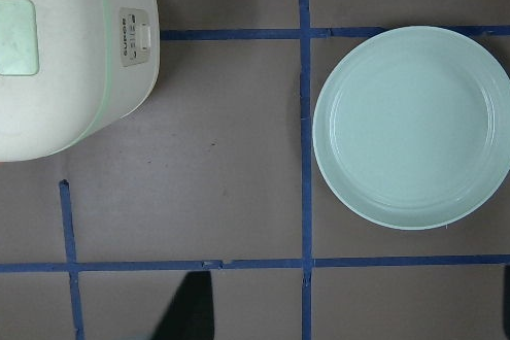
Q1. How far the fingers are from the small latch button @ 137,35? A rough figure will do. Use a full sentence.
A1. Measured from the fingertips, the small latch button @ 137,35 is 29 centimeters away.

